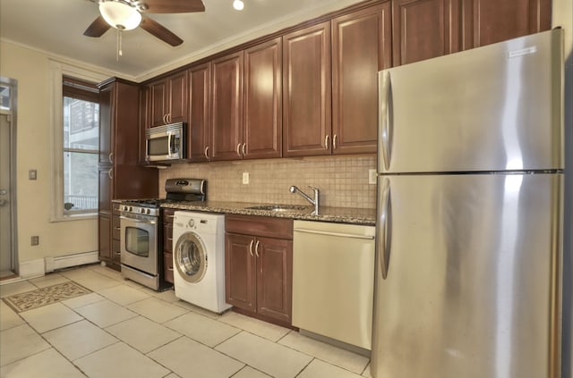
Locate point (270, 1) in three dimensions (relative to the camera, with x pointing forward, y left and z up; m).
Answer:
(2.58, 0.14, 1.68)

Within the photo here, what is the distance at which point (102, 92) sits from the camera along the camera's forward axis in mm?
3932

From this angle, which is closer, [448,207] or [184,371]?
[448,207]

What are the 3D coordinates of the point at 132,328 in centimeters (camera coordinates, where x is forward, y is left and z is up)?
(231, 123, -112)

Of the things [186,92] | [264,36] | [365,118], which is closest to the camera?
[365,118]

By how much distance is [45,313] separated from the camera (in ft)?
8.41

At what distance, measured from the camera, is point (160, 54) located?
3648 mm

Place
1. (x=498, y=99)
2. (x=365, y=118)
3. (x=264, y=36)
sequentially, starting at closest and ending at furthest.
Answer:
1. (x=498, y=99)
2. (x=365, y=118)
3. (x=264, y=36)

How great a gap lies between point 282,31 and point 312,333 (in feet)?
8.23

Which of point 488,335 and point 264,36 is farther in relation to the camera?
point 264,36

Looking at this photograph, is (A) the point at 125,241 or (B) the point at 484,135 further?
(A) the point at 125,241

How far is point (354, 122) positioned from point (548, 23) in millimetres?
1172

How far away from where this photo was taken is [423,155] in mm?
1459

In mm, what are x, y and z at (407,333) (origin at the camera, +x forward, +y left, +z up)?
(1503, -632, -756)

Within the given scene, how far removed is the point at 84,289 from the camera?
3.13 m

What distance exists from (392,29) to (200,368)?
260 cm

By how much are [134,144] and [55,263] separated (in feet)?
6.01

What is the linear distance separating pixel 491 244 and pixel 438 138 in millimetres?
543

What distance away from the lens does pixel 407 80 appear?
4.97 feet

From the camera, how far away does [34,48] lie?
3490 millimetres

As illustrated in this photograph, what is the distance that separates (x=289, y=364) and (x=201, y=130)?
2.43 m

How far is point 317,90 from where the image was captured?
236 cm

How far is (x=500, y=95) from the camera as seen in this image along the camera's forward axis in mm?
1278
